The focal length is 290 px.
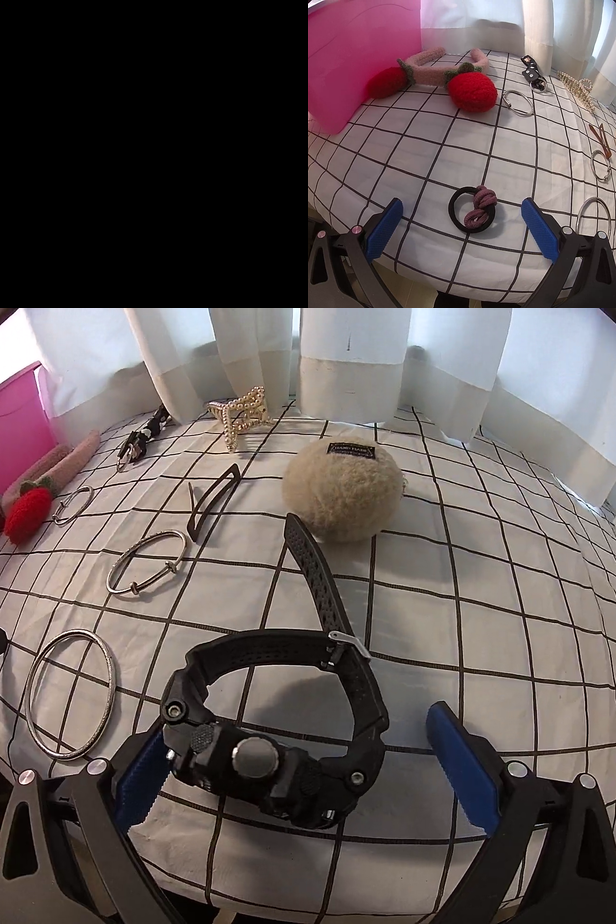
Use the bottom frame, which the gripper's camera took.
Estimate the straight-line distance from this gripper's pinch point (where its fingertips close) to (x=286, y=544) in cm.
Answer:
8.5

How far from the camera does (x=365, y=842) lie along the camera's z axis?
83mm

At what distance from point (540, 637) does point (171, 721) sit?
0.178m

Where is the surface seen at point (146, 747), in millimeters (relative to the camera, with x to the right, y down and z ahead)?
(-51, 40, 74)

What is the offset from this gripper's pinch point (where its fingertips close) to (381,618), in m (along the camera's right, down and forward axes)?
(0.031, -0.042, 0.002)

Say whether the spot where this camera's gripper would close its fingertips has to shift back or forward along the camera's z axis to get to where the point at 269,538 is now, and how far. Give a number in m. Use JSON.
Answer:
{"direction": "forward", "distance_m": 0.026}

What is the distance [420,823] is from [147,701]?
4.87 inches

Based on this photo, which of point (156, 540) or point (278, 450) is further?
point (278, 450)

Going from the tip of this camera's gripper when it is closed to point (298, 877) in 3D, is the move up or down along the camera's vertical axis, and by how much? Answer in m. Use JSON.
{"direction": "down", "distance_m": 0.054}

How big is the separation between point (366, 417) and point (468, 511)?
5.37 inches

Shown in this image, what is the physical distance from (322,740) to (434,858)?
0.232 ft

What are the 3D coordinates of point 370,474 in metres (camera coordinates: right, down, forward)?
(0.029, -0.066, 0.122)

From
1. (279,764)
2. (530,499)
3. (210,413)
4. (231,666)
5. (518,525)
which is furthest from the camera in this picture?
(210,413)

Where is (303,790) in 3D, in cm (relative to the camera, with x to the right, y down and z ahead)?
(-0.1, 4.5, 6.7)

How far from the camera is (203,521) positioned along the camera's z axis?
0.162 m

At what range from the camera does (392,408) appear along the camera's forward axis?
8.89 inches

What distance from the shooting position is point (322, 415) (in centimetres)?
22.8

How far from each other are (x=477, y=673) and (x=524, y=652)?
3.7 centimetres

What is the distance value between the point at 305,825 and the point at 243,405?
28.0 centimetres

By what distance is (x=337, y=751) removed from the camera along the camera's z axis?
0.101 meters

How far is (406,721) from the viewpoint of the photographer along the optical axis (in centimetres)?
10.7

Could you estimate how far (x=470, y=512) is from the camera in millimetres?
171

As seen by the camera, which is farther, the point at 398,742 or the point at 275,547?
the point at 275,547

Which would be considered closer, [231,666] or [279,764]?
[279,764]

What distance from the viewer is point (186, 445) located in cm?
21.5

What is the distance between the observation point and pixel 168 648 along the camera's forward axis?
122mm

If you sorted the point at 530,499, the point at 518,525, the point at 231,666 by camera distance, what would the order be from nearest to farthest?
1. the point at 231,666
2. the point at 518,525
3. the point at 530,499
